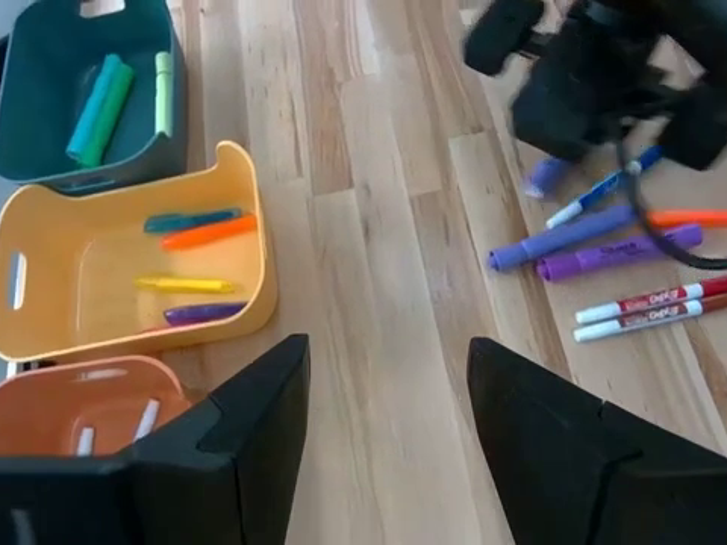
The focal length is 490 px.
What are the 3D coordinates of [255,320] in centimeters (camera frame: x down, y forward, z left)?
(3.5, 36.2, 8.0)

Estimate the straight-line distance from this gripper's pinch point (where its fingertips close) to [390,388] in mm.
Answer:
268

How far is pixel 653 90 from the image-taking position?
31.4 centimetres

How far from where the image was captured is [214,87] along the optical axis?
0.49 meters

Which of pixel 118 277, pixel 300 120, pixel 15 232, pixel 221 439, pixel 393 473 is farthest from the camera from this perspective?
pixel 300 120

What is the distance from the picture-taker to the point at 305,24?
1.672 ft

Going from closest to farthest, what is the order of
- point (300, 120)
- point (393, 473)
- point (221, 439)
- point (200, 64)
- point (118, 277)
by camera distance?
point (221, 439), point (393, 473), point (118, 277), point (300, 120), point (200, 64)

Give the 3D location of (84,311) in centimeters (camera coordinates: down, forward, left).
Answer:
(3.3, 41.4, 24.0)

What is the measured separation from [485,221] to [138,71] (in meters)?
0.39

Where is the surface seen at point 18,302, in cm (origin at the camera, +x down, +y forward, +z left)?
(2.2, 36.3, 26.2)

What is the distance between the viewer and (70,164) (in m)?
0.47

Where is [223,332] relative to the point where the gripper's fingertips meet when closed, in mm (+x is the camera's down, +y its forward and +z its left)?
(24, 249, 111)

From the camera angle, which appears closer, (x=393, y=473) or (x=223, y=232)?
(x=393, y=473)

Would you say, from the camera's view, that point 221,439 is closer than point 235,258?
Yes

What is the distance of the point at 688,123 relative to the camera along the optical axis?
0.30 m

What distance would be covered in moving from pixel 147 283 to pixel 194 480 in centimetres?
40.2

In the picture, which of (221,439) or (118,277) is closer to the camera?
(221,439)

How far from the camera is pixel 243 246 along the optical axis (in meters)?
0.42

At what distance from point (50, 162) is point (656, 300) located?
1.743ft

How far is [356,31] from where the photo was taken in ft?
1.63

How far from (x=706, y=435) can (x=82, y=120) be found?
58.2 cm

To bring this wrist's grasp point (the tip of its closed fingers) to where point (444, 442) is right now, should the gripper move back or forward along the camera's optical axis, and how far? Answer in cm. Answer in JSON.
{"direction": "forward", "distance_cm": 24.1}

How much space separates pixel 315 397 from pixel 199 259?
6.22 inches

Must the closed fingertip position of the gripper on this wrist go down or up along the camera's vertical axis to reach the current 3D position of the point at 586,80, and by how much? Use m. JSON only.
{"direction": "up", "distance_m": 0.134}

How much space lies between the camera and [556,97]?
295 millimetres

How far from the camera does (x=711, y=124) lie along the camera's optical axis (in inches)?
11.59

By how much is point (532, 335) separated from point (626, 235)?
11.1cm
